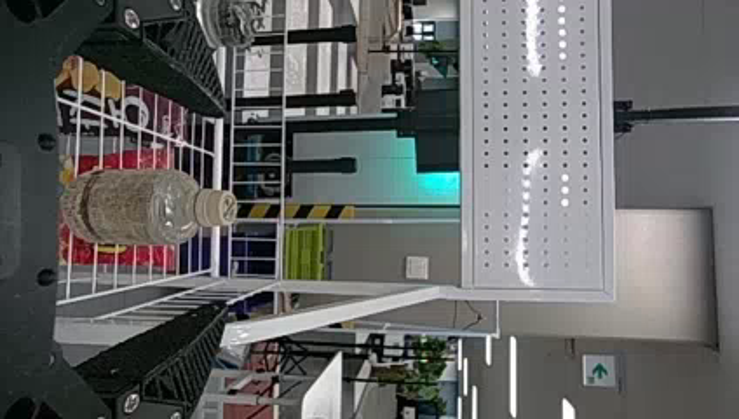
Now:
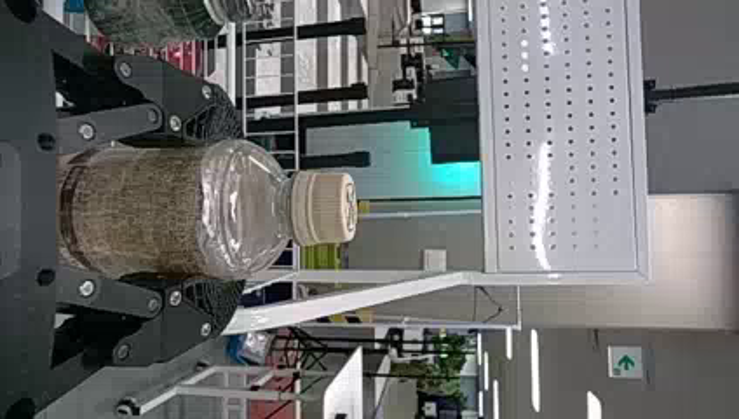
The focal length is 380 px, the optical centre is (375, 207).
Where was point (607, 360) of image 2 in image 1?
[582, 369]
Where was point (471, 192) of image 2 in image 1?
[455, 201]
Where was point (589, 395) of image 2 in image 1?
[564, 402]
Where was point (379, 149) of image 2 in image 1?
[365, 156]
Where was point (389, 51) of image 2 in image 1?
[379, 56]
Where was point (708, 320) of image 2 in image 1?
[679, 332]
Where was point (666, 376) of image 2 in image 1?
[637, 384]
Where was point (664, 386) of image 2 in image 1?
[635, 395]
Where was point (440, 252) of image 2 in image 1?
[422, 259]
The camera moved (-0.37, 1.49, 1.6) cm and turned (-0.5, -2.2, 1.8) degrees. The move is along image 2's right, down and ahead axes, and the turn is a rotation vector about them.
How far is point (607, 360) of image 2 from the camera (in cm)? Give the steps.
In image 1: (582, 369)
Lens distortion: small
Corrected for the turn = (582, 369) rotated by (0.5, 2.2, -1.8) degrees = (606, 362)
Parallax in y = 362 − 360 = 2 px, too small to triangulate
Depth ≈ 263.9 cm
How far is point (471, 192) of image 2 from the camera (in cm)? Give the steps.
In image 1: (455, 201)
Lens distortion: small
Corrected for the turn = (455, 201) rotated by (0.5, 2.2, -1.8) degrees = (470, 195)
Parallax in y = 195 − 192 = 3 px, too small to triangulate
Depth ≈ 212.3 cm
